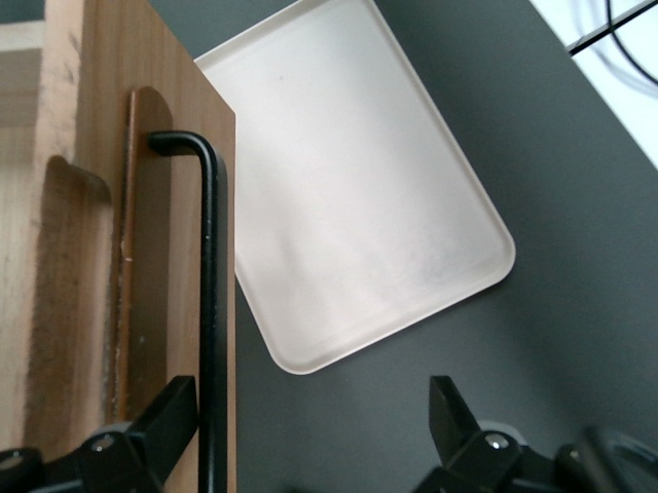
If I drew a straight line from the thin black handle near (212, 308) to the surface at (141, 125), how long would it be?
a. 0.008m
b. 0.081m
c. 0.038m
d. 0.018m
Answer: b
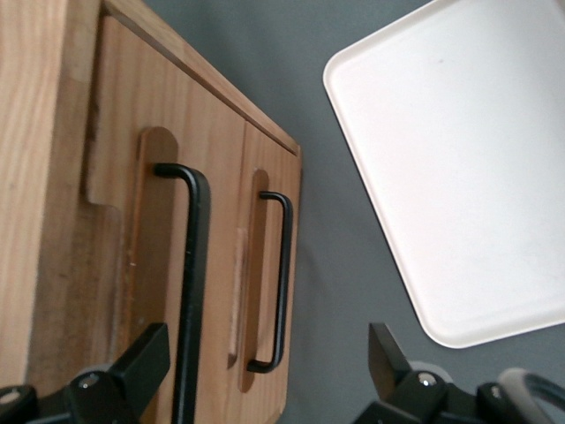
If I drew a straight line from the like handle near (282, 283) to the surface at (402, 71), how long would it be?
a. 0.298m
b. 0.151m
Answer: a
